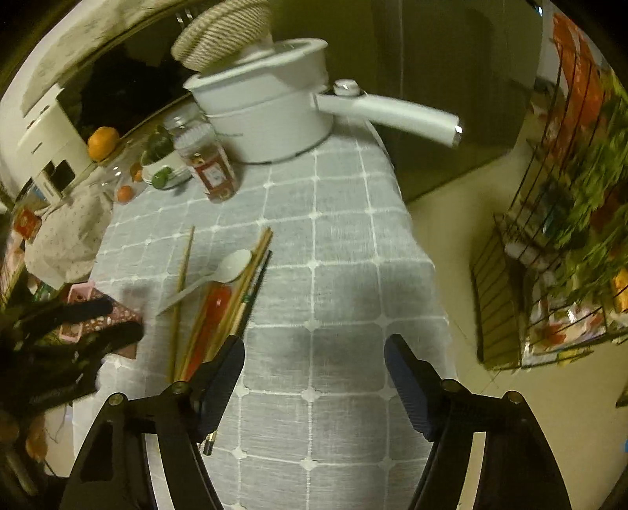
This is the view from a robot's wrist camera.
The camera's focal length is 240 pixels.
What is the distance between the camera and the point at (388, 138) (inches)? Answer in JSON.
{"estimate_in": 17.6}
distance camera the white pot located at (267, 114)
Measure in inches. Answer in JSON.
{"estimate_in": 10.8}
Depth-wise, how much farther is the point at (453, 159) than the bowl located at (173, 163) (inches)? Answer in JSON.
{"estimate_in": 10.3}
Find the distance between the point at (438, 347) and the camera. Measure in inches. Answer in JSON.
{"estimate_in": 8.0}
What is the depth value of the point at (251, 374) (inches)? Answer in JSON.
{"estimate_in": 8.7}
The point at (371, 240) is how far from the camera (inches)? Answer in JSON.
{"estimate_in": 10.6}
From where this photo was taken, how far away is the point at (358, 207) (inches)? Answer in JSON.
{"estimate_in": 11.5}
